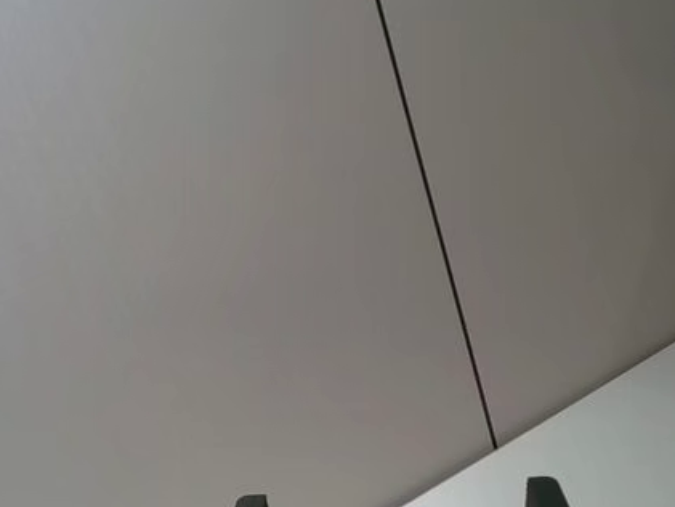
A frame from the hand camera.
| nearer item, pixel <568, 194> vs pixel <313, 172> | Pixel <313, 172>. |
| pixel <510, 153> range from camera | 56.9 cm. |
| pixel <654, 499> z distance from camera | 46.1 cm. |
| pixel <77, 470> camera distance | 44.3 cm. |
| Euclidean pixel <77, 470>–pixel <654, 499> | 42.9 cm. |
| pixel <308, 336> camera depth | 50.8 cm. |
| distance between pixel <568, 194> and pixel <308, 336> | 28.8 cm. |
